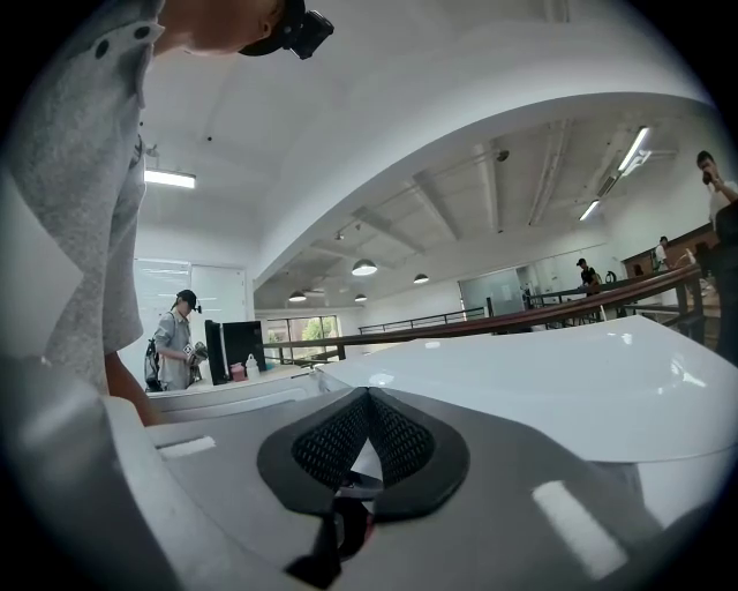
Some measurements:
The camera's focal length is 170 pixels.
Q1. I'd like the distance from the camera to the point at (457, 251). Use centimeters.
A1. 532.1 cm

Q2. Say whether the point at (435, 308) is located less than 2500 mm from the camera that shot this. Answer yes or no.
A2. No

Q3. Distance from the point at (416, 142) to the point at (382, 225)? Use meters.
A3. 3.433 m

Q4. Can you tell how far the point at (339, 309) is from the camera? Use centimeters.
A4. 593.6 cm

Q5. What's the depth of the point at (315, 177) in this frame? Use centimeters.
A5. 187.5 cm

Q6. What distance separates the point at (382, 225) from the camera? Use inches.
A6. 173.8 in

